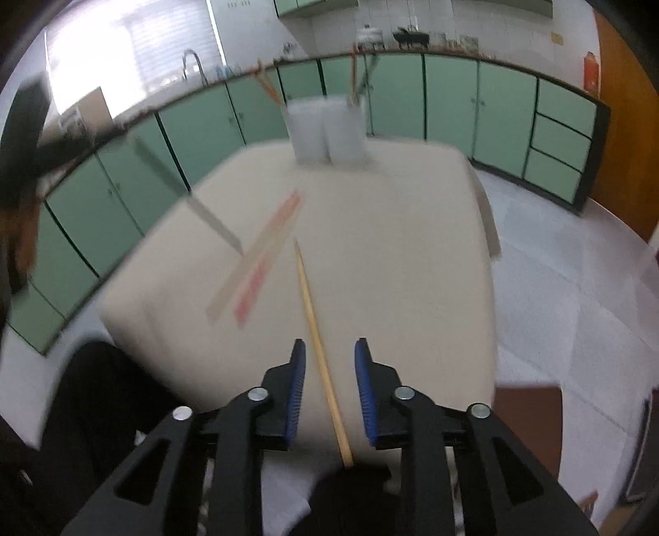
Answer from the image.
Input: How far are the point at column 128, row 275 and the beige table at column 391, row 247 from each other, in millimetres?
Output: 428mm
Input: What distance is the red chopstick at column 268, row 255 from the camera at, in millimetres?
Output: 301mm
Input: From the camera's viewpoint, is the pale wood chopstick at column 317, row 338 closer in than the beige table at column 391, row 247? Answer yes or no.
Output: yes
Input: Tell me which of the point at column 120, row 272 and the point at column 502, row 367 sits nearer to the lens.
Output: the point at column 120, row 272
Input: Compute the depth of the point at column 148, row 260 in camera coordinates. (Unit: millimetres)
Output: 354mm
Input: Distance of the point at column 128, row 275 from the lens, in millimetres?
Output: 340mm
